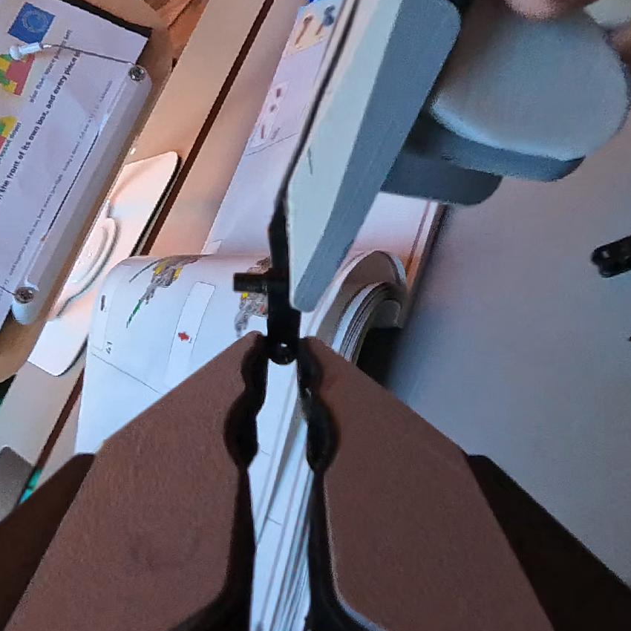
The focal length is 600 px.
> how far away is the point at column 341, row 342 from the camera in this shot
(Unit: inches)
9.1 in.
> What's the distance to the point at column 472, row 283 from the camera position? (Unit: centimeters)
24.1 cm.
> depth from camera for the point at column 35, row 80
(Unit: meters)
0.462 m.
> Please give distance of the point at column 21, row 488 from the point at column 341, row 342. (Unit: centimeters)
34.5 cm.
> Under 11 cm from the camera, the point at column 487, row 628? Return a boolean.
True
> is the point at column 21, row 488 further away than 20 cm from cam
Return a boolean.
True
